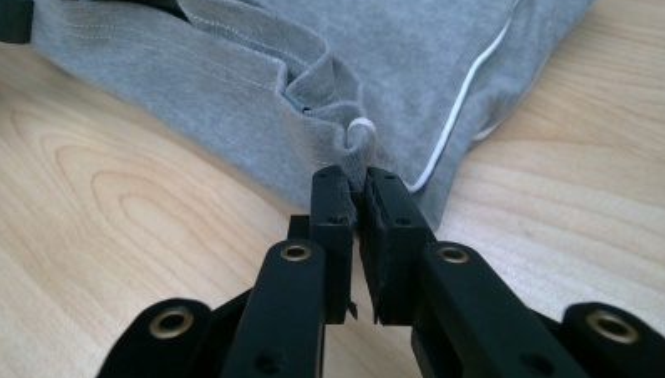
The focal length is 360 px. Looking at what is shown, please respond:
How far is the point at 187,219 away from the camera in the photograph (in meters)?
0.152

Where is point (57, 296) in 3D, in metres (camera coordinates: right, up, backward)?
(-0.109, -0.043, -0.141)

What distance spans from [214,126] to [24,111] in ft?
0.399

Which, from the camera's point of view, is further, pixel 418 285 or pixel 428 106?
pixel 428 106

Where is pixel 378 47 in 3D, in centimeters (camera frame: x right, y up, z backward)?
(2.1, 6.6, -16.9)

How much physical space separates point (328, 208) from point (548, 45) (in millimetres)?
137

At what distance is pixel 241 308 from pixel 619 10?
0.234m

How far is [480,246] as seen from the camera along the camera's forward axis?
0.450 feet

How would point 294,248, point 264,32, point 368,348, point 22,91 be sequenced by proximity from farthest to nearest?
point 22,91, point 264,32, point 368,348, point 294,248

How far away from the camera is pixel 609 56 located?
17.5 centimetres

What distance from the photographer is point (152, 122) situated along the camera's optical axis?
0.587ft

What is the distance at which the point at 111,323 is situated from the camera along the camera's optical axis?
134mm

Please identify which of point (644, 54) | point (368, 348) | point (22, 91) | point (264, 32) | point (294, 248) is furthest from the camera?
point (22, 91)

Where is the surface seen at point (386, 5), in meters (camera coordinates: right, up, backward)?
(0.027, 0.091, -0.180)

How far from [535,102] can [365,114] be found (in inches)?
3.34

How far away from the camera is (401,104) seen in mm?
155

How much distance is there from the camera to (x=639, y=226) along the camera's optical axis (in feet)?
0.445

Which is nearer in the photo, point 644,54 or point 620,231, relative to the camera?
point 620,231

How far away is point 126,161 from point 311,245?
0.446ft

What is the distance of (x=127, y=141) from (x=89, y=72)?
41 millimetres

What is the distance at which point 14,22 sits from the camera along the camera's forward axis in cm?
16.1

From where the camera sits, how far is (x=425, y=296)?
0.245 ft
